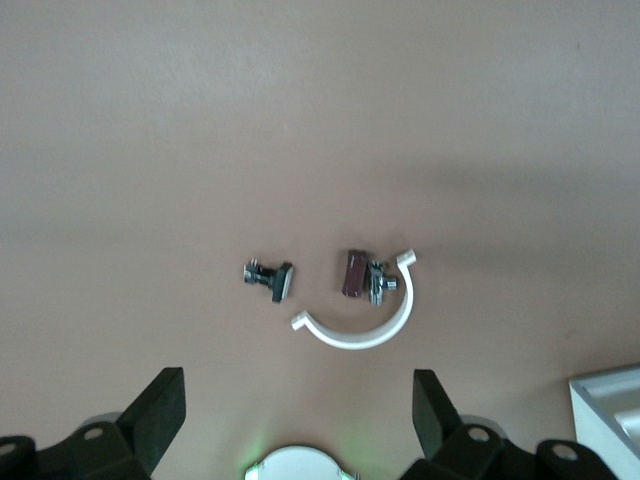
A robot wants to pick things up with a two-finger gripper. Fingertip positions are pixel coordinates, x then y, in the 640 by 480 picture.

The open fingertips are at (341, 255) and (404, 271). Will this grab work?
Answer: No

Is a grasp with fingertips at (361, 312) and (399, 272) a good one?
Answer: No

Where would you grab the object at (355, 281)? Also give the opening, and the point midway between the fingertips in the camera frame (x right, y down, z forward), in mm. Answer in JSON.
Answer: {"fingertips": [[365, 304], [366, 246]], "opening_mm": 86, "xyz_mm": [59, 44, 536]}

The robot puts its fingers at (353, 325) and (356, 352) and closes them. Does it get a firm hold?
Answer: Yes

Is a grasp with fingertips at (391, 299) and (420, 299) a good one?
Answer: Yes

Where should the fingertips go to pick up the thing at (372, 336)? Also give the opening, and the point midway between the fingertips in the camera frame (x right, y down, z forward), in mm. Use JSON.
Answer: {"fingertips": [[378, 309], [400, 339]], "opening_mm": 58, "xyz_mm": [96, 116, 559]}

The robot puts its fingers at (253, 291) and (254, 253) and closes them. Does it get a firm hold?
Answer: Yes

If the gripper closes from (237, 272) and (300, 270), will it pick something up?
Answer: Yes

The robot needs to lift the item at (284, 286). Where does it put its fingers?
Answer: [[266, 299], [283, 254]]

